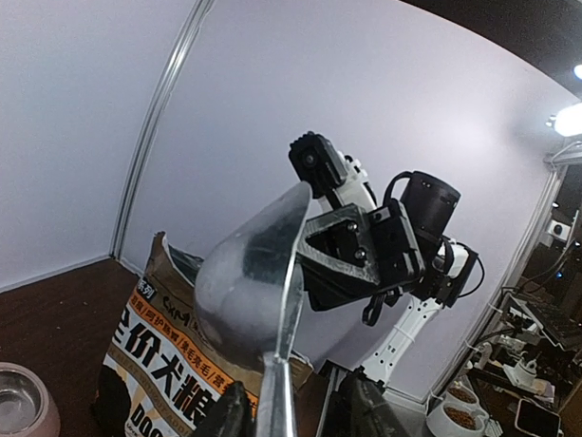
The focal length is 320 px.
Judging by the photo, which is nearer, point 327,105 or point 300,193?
point 300,193

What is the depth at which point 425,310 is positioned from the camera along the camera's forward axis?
0.536m

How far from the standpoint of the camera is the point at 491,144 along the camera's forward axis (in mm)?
633

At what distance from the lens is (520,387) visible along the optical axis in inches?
36.83

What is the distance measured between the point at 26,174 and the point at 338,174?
642mm

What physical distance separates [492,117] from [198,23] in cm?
81.3

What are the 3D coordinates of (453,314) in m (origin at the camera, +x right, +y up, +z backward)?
(0.398, -0.234, -0.691)

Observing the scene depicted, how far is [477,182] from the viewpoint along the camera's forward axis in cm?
65.2

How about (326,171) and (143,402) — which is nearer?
(326,171)

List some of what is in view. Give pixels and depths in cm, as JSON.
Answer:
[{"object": "handle", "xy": [276, 373], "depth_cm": 8.6}]

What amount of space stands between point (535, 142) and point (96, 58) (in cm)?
103.1

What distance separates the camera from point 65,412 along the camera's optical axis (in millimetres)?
344

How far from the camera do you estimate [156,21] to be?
0.670 m

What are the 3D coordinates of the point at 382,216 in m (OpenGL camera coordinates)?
(0.071, 0.002, -0.242)

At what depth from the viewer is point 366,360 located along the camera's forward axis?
20.88 inches

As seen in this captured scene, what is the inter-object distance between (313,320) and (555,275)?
0.572 m

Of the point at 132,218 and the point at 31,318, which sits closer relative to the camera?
the point at 31,318

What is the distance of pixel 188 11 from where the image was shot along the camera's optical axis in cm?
75.6
